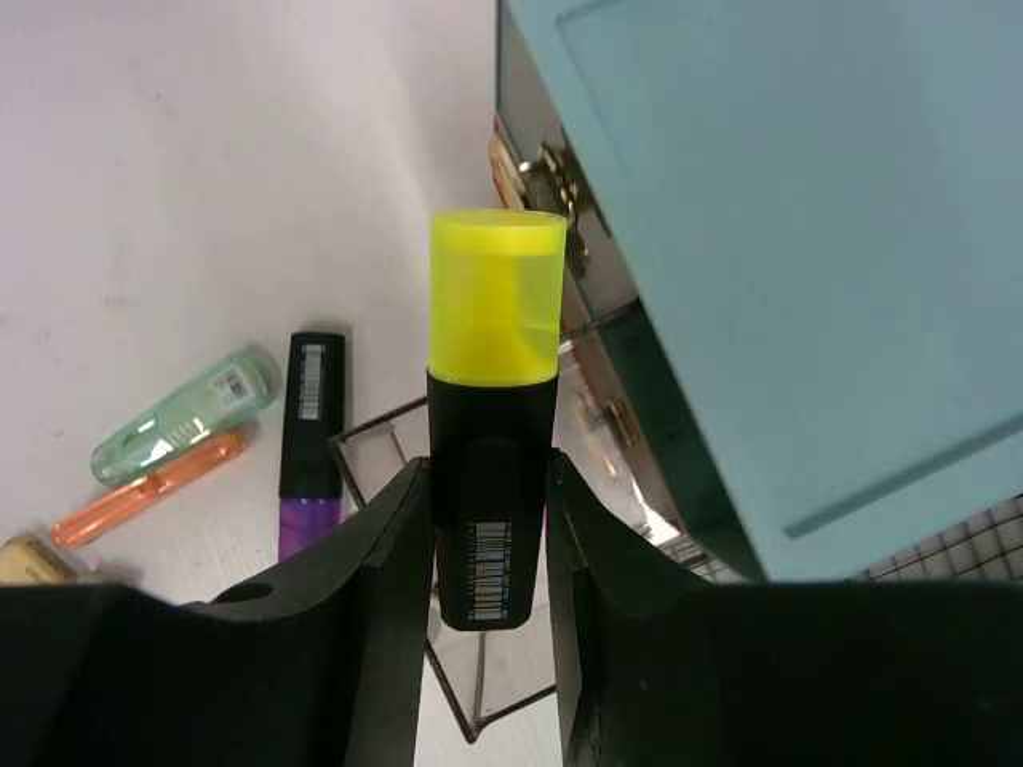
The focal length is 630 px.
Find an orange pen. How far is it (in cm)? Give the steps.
Location: (214, 451)
Edge pixels: (53, 543), (241, 436)
Apparent size = sqrt((241 - 53)**2 + (543 - 436)**2) = 216 px
Actual size ~ 8.6 cm
Depth = focal length * actual size / apparent size = 630 * 8.6 / 216 = 25.1 cm
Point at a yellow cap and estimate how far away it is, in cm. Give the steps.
Location: (496, 259)
Edge pixels: (431, 296), (560, 300)
Apparent size = sqrt((560 - 431)**2 + (300 - 296)**2) = 129 px
Actual size ~ 2.5 cm
Depth = focal length * actual size / apparent size = 630 * 2.5 / 129 = 12.2 cm
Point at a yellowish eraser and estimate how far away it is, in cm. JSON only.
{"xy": [29, 563], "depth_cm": 26.8}
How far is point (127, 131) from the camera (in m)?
0.283
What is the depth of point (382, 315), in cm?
28.7
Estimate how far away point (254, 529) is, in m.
0.284
